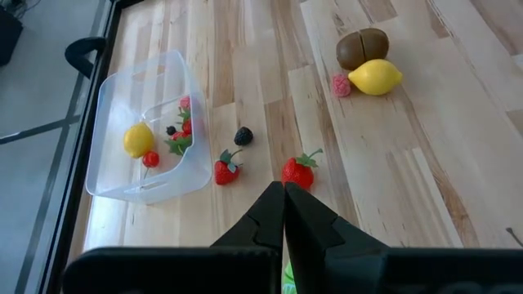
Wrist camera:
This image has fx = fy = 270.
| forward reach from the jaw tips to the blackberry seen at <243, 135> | 24 centimetres |
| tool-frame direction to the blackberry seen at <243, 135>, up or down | down |
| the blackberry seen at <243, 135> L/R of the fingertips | left |
